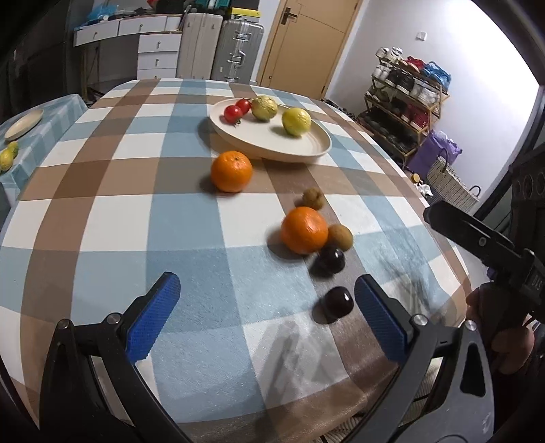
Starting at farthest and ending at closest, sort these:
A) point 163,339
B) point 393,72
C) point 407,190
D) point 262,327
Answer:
point 393,72, point 407,190, point 262,327, point 163,339

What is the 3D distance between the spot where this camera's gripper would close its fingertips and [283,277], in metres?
0.064

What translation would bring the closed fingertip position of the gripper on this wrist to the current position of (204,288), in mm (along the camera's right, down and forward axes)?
(-52, 27, 30)

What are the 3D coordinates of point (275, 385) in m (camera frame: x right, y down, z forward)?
(0.006, 0.129, 0.118)

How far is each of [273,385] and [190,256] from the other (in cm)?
13.1

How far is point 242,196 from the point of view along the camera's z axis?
24.4 cm

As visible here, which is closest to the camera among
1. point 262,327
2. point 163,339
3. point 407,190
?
point 163,339

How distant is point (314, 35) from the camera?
6.502 feet

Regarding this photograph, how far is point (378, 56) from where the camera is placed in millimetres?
1446

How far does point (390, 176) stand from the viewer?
42.1 centimetres

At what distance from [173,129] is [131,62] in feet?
7.320

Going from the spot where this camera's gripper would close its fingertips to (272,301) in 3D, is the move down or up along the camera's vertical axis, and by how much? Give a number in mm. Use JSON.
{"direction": "down", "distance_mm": 41}

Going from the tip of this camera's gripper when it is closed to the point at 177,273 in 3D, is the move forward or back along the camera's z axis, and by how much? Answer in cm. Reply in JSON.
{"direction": "forward", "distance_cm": 3.1}

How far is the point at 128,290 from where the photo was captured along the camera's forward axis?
0.444 ft

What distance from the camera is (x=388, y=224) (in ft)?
0.958

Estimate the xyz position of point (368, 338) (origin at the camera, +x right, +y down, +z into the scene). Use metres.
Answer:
(0.099, 0.121, 0.160)

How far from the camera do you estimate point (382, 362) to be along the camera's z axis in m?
0.143

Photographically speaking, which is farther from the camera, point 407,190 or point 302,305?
point 407,190

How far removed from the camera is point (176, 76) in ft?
5.025

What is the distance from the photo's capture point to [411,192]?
1.334ft

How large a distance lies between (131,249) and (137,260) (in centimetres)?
1.3

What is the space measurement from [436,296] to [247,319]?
277 mm

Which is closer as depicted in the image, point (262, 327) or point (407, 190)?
point (262, 327)

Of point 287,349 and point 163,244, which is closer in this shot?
point 287,349

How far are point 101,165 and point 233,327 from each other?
0.260 meters

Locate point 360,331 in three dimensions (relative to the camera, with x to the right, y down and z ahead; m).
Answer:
(0.090, 0.114, 0.164)

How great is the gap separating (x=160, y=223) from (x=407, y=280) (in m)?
0.305
